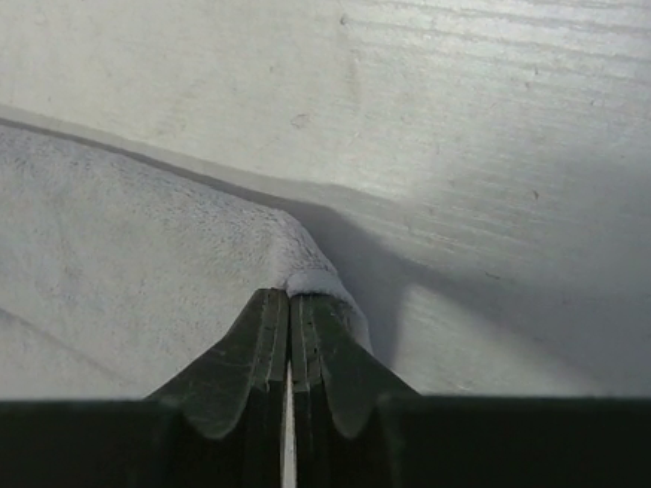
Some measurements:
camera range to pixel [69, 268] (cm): 23
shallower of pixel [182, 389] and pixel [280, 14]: pixel [182, 389]
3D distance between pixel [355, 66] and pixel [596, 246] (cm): 7
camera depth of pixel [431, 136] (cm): 15
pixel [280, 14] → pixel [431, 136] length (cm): 6
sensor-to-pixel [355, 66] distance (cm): 15
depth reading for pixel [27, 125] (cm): 24
